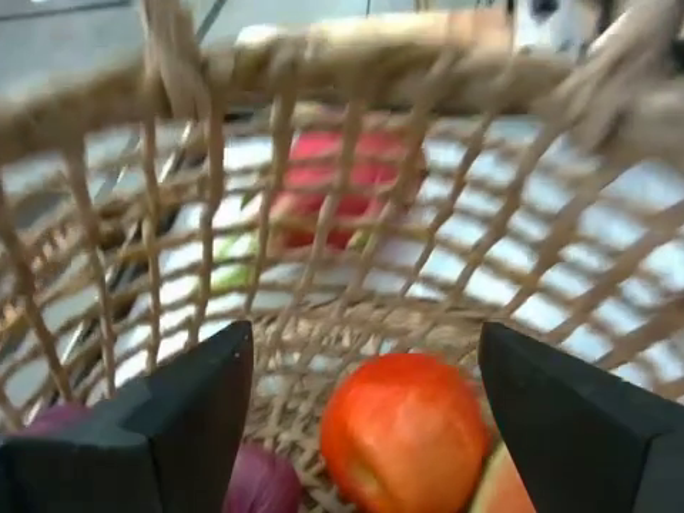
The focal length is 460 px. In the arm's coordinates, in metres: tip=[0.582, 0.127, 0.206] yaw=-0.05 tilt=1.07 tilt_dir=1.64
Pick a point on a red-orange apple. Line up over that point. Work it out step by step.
Red-orange apple: pixel (406, 429)
Going straight down, the gripper lands at: (408, 468)
Offset right in the image ≈ 0.001 m
Offset up in the image ≈ 0.014 m
Image right, in the arm's axes = (cos(yaw), sin(yaw)) = (cos(-0.05), sin(-0.05)) = (0.999, -0.050)
Image up, in the arm's axes = (-sin(yaw), cos(yaw)) = (0.050, 0.999)
Move = offset right · image right + offset up · image up = 0.001 · (0.999, -0.050) + 0.014 · (0.050, 0.999) = (0.002, 0.014) m
New position = tip + move = (0.582, 0.127) + (0.002, 0.014) = (0.584, 0.141) m
Length of the move = √(0.002² + 0.014²) = 0.014 m
Lined up before moving (within 0.02 m)? 0.014 < 0.02, so yes
